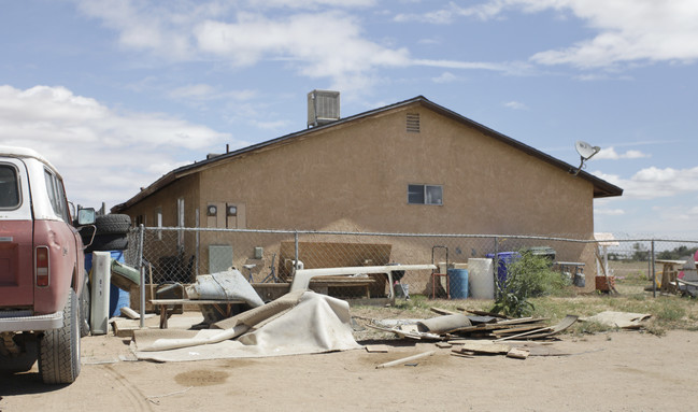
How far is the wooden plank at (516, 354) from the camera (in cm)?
762.9
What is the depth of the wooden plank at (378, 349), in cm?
803.9
